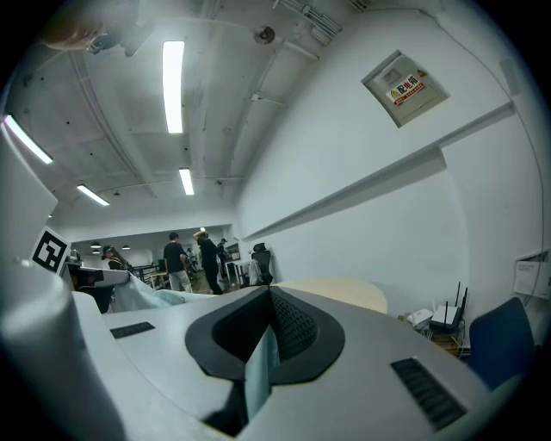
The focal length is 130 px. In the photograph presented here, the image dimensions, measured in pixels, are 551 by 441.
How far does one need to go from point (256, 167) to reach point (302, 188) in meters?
1.486

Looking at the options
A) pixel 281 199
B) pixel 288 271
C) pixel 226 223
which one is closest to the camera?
pixel 281 199

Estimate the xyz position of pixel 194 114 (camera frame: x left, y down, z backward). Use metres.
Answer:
(1.246, -1.658, -1.475)

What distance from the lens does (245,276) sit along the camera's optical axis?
2563 millimetres

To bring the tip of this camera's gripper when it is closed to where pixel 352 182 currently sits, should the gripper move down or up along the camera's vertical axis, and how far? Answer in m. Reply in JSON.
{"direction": "up", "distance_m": 0.380}

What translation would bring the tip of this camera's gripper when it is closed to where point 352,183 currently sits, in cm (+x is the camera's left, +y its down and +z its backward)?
(-65.0, -36.5, -85.9)

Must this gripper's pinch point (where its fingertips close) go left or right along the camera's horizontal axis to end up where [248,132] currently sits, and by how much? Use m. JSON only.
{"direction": "left", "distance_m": 0.460}

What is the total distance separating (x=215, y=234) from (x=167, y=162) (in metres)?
3.548

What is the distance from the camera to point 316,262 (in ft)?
5.357

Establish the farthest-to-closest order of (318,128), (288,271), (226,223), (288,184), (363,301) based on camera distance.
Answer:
(226,223)
(288,271)
(288,184)
(318,128)
(363,301)

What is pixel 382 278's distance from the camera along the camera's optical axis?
0.908 meters

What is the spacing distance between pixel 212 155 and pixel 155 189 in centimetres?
240.1

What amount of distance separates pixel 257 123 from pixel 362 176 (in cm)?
189.2

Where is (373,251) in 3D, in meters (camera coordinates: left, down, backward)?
(-0.881, 0.265, -0.994)

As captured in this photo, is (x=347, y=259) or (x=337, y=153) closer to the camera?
(x=337, y=153)

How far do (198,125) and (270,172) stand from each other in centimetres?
151.8

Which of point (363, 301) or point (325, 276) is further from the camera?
point (325, 276)

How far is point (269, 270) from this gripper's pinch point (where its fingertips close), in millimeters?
2872

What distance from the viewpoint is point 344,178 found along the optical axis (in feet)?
3.348

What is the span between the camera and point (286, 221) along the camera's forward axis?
7.038 feet

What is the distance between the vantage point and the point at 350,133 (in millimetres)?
886

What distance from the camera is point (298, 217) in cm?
187.2

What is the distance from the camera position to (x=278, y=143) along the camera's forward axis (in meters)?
1.805

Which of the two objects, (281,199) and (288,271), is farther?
(288,271)

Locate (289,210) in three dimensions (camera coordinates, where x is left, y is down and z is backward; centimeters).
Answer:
(-20.2, -15.0, -177.4)

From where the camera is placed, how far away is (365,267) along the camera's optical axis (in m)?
1.059

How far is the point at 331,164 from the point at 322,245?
0.918 m
